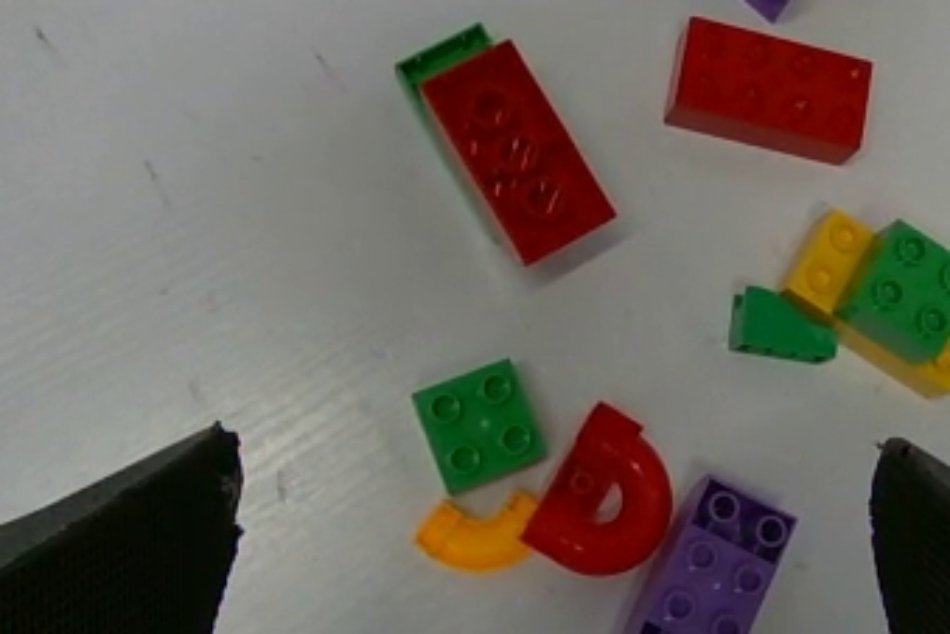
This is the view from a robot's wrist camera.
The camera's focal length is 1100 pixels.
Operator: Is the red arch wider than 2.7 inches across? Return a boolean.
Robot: false
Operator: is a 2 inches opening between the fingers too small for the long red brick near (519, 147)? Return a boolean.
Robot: false
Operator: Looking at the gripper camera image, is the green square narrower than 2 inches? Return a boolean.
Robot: true
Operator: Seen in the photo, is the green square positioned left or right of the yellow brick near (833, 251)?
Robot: left
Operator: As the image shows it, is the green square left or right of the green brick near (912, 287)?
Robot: left
